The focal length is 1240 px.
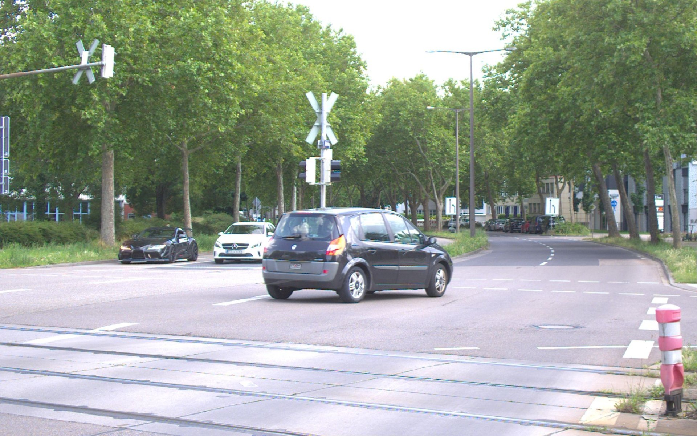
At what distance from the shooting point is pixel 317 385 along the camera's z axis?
11.1 m

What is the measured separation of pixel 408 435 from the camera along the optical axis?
8571 millimetres

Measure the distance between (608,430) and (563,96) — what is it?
170 feet

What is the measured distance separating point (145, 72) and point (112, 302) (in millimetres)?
27659

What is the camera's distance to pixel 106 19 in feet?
144

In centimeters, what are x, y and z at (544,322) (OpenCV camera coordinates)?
(274, 149, 1716)

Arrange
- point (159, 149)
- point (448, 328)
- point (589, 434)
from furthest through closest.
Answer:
point (159, 149) > point (448, 328) > point (589, 434)

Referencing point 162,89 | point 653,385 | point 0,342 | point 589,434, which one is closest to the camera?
point 589,434

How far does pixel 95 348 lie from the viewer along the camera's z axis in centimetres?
1409

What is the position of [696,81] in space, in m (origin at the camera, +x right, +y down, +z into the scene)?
(13.49, -5.06, 47.90)

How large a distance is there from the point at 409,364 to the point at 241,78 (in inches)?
1459

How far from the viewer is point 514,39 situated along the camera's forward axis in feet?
235

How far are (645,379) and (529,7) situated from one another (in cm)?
6318

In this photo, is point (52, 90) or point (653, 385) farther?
point (52, 90)

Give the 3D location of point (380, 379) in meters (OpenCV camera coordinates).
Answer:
(0.32, 1.55, 11.66)

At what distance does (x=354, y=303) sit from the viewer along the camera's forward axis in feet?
66.9

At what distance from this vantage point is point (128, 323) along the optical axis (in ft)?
55.8

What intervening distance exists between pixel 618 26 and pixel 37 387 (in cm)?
3744

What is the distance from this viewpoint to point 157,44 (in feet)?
153

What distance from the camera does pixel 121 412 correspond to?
31.1 ft

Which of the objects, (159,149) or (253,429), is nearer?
(253,429)

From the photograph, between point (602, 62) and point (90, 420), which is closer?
point (90, 420)

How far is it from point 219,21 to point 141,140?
1289 centimetres
